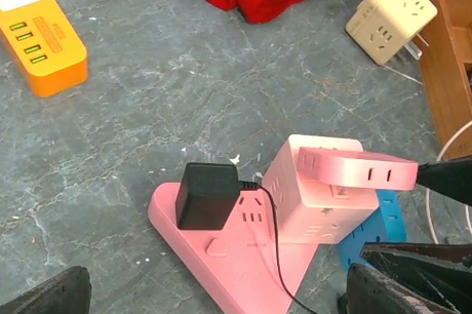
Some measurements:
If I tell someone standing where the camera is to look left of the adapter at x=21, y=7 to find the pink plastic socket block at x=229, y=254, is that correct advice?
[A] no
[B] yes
[A] no
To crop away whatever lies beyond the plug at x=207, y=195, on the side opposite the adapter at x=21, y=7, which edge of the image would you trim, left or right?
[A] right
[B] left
[A] right
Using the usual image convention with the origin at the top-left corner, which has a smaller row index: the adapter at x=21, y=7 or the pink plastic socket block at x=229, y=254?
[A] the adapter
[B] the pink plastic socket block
[A] the adapter
